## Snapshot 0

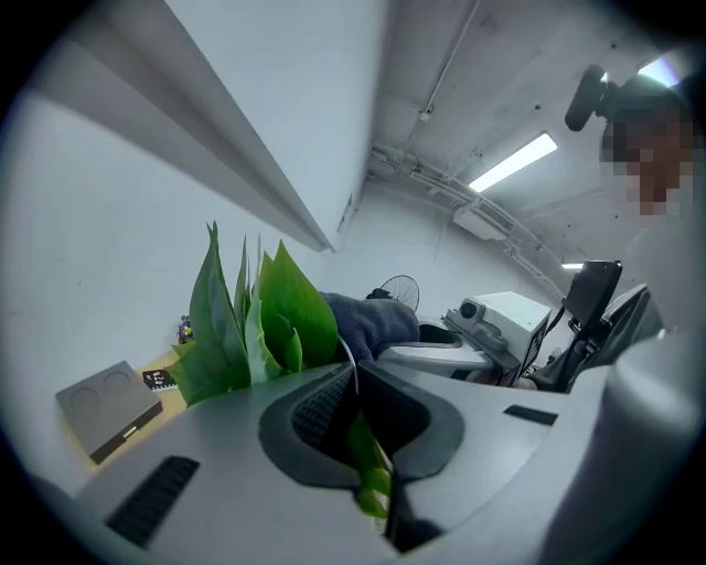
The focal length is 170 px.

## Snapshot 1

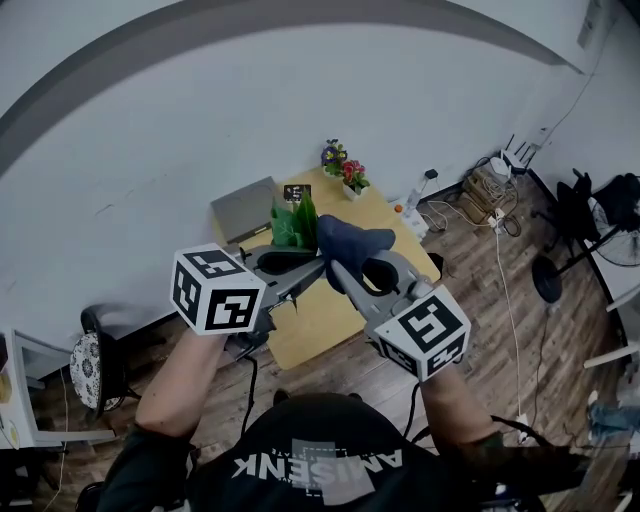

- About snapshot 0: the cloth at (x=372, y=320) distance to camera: 4.5 in
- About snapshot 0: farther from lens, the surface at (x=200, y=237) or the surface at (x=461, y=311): The surface at (x=200, y=237)
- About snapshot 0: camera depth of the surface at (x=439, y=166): 83.7 in
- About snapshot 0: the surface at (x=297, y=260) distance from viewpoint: 61.1 in
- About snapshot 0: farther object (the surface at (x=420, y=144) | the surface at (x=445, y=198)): The surface at (x=445, y=198)
